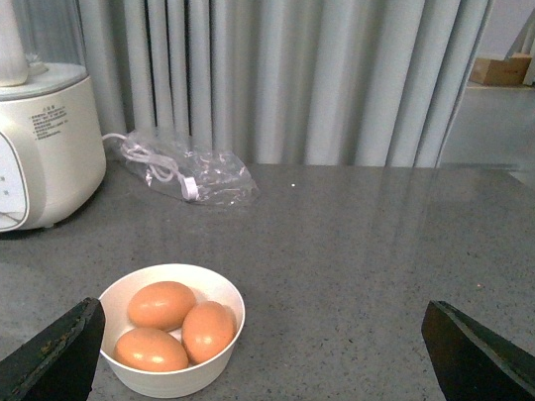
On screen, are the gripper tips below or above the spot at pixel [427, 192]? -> In the 2D image, the gripper tips are below the spot at pixel [427, 192].
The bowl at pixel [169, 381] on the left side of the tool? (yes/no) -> Yes.
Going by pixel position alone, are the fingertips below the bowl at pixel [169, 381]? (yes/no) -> No.
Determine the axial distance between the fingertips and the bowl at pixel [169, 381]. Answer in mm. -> 100 millimetres ahead.
